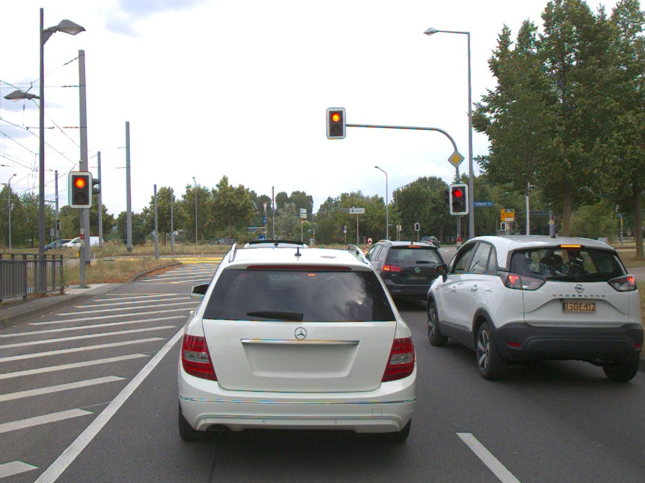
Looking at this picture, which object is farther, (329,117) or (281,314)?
(329,117)

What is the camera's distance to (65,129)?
29.9m

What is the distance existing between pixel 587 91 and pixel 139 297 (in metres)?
25.1

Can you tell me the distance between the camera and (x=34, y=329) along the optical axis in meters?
12.1

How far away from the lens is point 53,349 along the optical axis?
32.4 ft

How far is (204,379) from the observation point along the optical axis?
481cm

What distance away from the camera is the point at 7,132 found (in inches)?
818

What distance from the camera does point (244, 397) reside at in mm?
4692

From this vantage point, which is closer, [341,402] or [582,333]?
[341,402]

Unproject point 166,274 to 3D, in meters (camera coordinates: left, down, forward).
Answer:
(5.87, 1.18, 27.72)

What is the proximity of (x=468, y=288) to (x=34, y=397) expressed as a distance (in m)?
5.18

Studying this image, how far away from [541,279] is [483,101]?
28354 mm

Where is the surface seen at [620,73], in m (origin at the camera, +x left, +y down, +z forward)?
(-13.26, -7.15, 33.47)

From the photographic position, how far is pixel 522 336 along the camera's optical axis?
7.90m

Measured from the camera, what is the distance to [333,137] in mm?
24763

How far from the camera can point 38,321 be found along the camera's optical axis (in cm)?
1310

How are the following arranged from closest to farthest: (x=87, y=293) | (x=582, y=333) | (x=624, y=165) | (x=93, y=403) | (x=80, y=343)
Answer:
1. (x=93, y=403)
2. (x=582, y=333)
3. (x=80, y=343)
4. (x=87, y=293)
5. (x=624, y=165)

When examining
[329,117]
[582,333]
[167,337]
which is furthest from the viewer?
[329,117]

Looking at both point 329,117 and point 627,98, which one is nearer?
point 329,117

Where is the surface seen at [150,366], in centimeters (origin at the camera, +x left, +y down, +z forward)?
(202, 141, 863)

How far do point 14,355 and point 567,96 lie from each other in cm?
2841

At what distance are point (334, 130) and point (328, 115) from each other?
50 cm

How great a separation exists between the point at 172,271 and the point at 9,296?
15.0 metres
